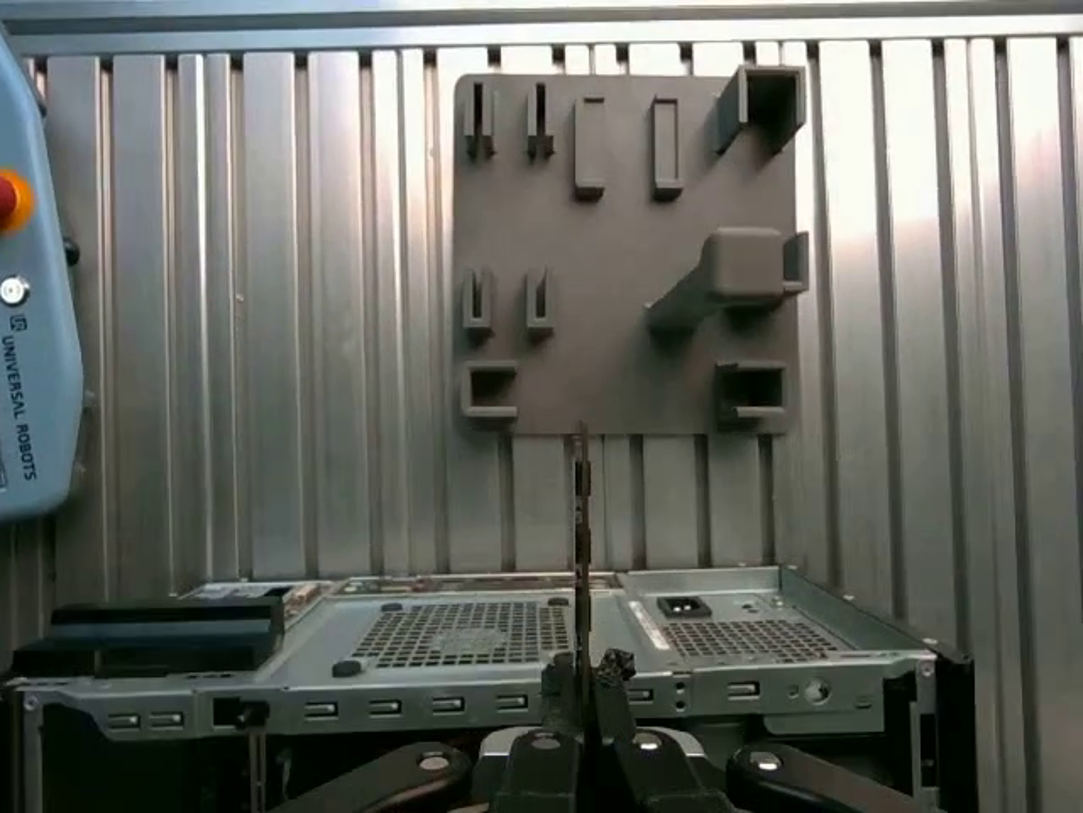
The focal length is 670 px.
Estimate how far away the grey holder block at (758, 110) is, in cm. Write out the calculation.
Real size ≈ 5.1 cm
Opposite edges: (714, 110), (804, 110)
Size in the image = 804 - 714 = 90 px
Distance from the camera = focal length × real size / size in the image = 670 × 5.1 / 90 = 38.0 cm
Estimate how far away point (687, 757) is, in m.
0.108
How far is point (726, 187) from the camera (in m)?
0.402
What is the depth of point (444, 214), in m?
0.405
